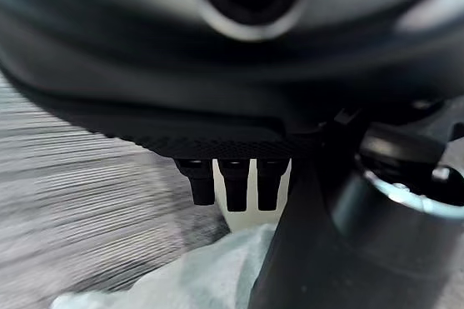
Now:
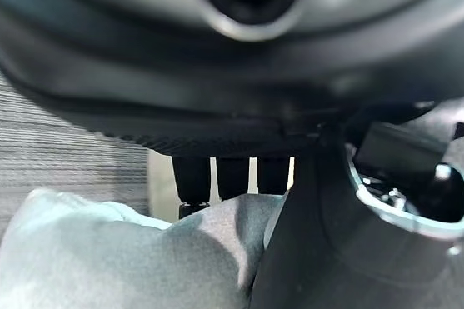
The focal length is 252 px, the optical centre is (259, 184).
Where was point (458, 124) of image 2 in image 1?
on the gripper
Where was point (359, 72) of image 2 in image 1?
moved
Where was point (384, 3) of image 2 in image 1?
moved
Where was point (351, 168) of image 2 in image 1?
moved
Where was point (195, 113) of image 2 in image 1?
on the gripper
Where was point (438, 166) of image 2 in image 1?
on the gripper
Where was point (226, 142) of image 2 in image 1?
on the gripper
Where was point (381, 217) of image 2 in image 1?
moved
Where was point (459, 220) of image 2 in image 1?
on the gripper
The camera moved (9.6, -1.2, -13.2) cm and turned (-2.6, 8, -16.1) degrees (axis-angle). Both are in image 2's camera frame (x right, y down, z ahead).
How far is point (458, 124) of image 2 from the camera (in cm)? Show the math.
In image 1: it moves with the camera, so can't triangulate
Depth by eye ~ 6.2 cm
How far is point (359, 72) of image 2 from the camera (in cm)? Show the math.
In image 1: it moved, so can't triangulate
Depth by eye ~ 5.0 cm
